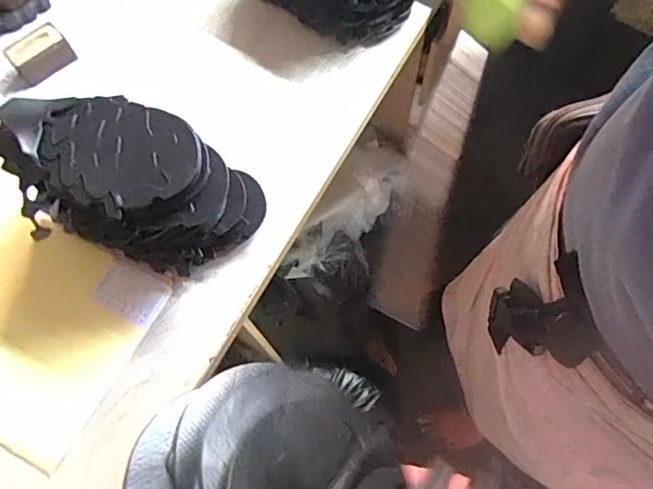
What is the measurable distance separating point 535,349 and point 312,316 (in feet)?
2.664

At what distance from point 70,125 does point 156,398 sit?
0.863ft

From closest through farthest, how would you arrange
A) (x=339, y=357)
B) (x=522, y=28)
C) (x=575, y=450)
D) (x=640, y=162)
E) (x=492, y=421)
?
1. (x=522, y=28)
2. (x=640, y=162)
3. (x=575, y=450)
4. (x=492, y=421)
5. (x=339, y=357)

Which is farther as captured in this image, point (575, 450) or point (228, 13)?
point (228, 13)

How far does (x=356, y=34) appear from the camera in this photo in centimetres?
62.8

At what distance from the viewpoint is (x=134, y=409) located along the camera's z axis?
499 millimetres

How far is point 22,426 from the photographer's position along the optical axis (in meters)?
0.497

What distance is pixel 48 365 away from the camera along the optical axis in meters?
0.516

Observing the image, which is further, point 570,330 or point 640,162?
point 570,330

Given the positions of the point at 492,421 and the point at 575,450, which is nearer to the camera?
the point at 575,450

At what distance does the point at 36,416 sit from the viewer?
50.0 centimetres

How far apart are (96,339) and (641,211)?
0.487m

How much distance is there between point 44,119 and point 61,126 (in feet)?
0.047

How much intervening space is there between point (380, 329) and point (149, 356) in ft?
2.564

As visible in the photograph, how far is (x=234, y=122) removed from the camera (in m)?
0.967

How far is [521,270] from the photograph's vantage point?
0.425 meters

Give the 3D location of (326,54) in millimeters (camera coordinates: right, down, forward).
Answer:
(1, -235, 642)

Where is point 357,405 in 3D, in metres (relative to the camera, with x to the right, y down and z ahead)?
(0.065, 0.329, 1.033)

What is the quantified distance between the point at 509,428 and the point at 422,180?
0.690 metres

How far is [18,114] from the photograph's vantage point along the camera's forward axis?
1.464 ft

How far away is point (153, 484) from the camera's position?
0.207 metres

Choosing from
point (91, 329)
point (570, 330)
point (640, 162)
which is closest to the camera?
point (640, 162)

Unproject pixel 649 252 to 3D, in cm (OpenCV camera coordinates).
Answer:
(17.1, 0.4, 26.5)
